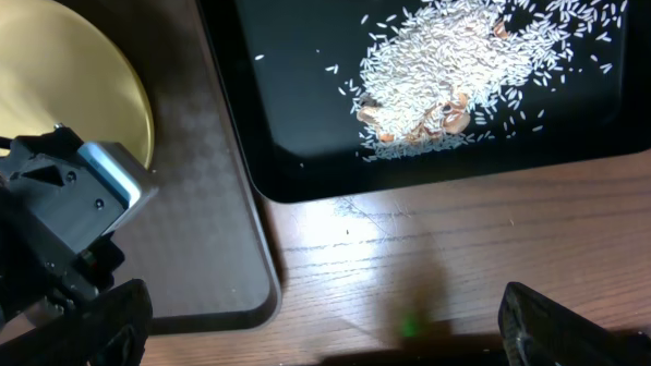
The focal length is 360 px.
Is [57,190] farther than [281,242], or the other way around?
[281,242]

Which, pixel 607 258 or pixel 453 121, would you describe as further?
pixel 607 258

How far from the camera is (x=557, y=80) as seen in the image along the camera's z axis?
9.55 inches

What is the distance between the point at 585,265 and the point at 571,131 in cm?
12.0

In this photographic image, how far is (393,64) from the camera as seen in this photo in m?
0.249

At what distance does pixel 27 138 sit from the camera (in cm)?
16.6

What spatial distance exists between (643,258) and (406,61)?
251 mm

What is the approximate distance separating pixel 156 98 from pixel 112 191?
0.419 feet

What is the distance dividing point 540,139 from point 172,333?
38.7 cm

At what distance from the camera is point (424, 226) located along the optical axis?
29.9 centimetres

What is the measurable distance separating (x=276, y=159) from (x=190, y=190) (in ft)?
0.284

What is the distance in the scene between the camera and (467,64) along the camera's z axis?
0.244 m

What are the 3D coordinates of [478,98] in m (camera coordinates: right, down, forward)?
(0.108, -0.060, 0.252)

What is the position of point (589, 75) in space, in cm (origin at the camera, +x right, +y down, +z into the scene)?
(17.9, -7.3, 23.9)

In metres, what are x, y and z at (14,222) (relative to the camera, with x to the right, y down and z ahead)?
(-0.164, 0.021, 0.182)

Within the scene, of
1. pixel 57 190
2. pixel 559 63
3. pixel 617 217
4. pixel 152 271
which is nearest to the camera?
pixel 57 190

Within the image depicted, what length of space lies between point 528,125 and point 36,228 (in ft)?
1.039

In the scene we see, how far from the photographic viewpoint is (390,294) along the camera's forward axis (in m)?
0.329

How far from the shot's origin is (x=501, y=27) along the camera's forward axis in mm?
234

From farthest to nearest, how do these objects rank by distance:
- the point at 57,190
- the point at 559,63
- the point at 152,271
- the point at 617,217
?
the point at 152,271, the point at 617,217, the point at 559,63, the point at 57,190

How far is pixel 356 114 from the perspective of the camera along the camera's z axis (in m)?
0.268

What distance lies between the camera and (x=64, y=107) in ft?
0.970

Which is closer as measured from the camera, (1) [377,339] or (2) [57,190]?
(2) [57,190]
